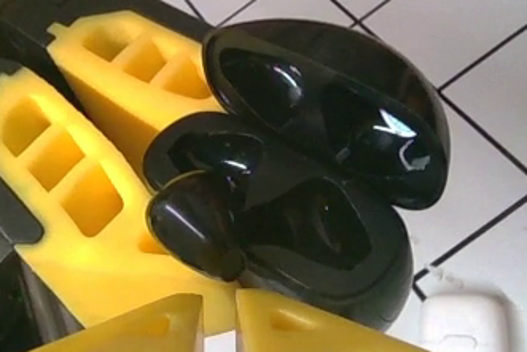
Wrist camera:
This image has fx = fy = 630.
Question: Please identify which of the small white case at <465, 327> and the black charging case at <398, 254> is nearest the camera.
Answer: The black charging case

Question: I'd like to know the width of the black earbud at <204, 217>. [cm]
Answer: 1.1 cm

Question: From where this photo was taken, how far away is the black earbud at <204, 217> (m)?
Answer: 0.087 m

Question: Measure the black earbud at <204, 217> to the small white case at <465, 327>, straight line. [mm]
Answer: 322 mm

